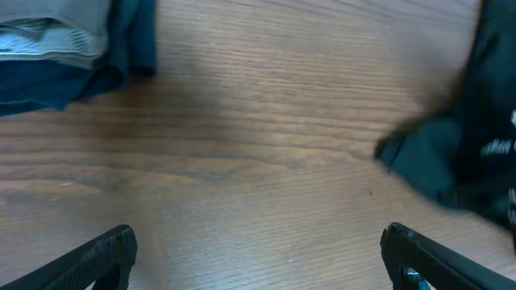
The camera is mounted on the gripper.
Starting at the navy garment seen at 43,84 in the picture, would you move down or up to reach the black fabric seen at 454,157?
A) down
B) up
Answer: A
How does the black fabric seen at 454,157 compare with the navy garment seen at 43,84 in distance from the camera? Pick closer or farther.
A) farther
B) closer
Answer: A
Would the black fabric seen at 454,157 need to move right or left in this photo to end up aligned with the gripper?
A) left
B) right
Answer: A
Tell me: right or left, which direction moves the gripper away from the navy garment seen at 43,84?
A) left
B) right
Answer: B
